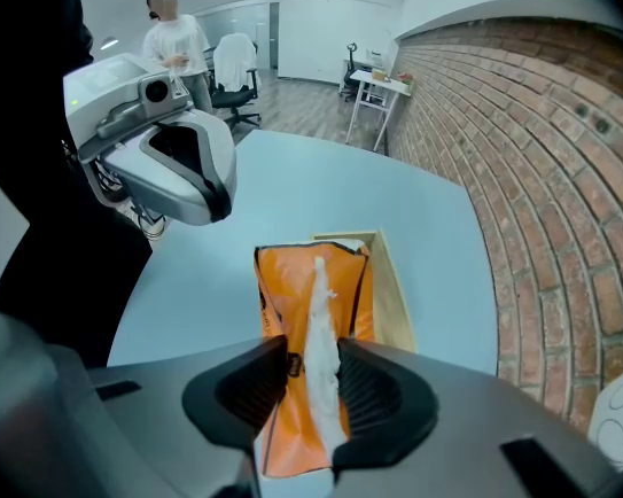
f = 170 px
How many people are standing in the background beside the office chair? One.
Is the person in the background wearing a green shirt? No, the shirt is white.
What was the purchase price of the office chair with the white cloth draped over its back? The photo cannot show that.
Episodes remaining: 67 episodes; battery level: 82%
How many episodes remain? There are 67 episodes remaining.
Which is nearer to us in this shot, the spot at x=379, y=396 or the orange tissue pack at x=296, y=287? The spot at x=379, y=396, it seems.
